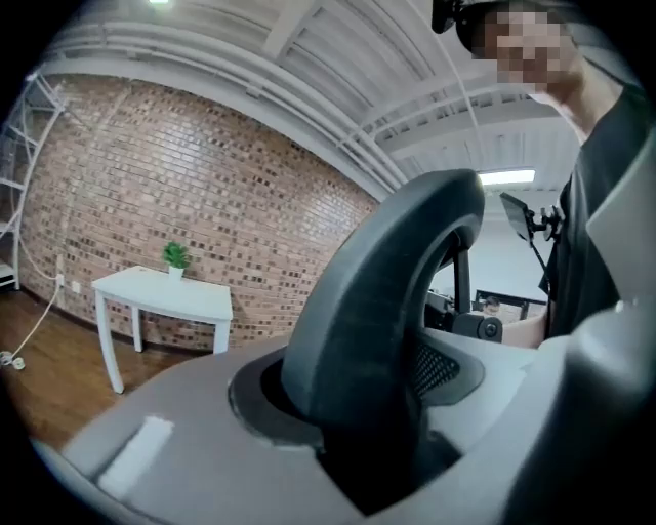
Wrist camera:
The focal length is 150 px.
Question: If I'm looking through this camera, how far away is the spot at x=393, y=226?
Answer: 60 millimetres

